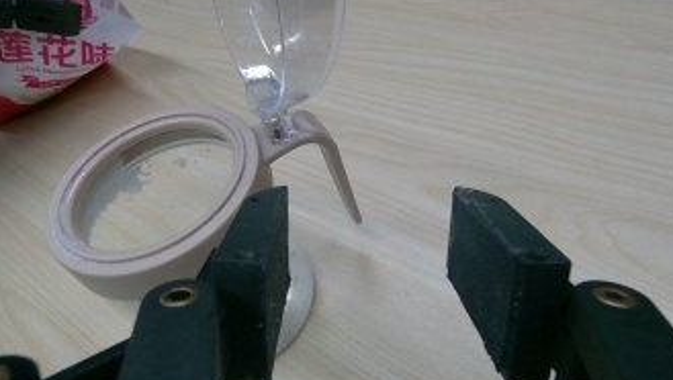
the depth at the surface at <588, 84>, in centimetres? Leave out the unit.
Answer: 28.1
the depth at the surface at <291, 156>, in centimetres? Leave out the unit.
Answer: 28.6
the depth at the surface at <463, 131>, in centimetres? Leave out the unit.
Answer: 27.3
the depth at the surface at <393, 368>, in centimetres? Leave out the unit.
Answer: 18.8
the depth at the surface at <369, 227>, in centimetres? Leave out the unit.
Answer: 23.8
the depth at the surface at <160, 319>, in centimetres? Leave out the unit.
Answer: 6.2
